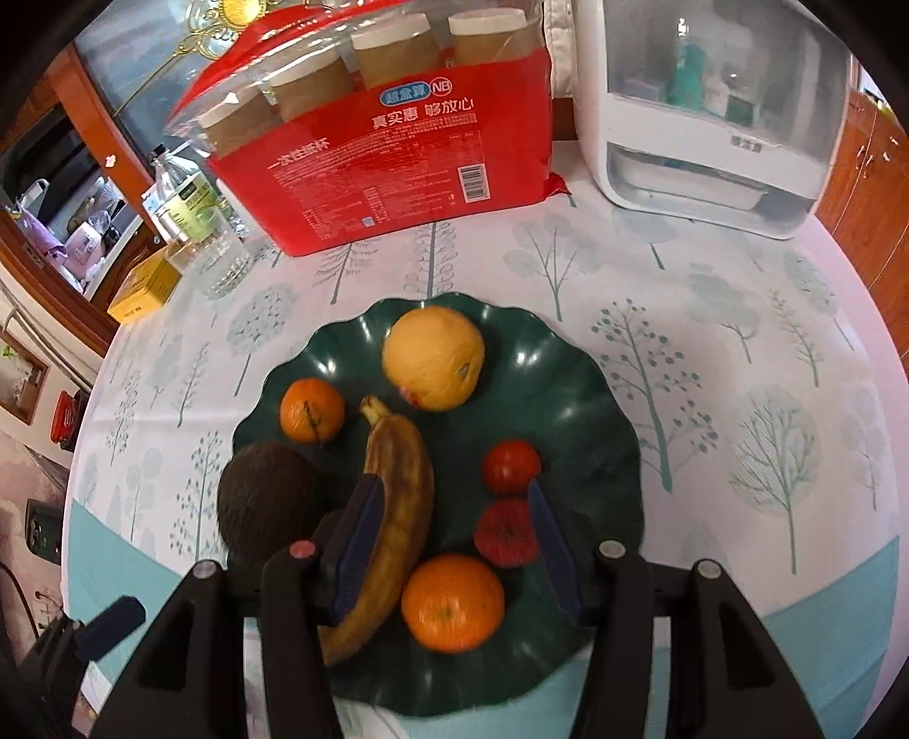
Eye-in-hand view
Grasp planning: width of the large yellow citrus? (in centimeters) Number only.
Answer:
5.4
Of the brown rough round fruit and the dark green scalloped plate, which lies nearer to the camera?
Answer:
brown rough round fruit
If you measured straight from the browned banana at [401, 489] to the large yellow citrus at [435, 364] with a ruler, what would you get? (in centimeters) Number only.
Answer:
6.2
